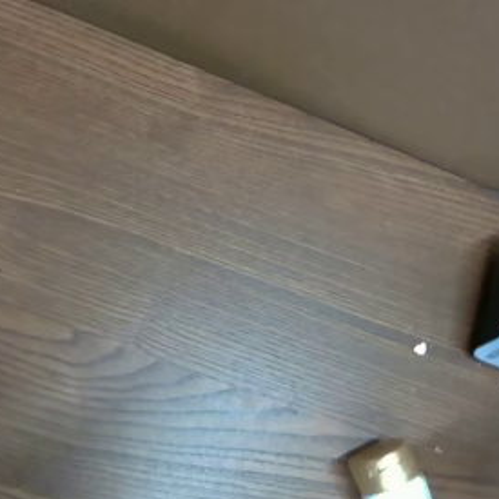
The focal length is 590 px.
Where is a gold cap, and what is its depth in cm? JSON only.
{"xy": [381, 465], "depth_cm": 44.5}
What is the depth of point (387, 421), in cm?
48.4
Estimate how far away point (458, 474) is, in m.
0.488
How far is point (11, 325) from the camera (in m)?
0.439
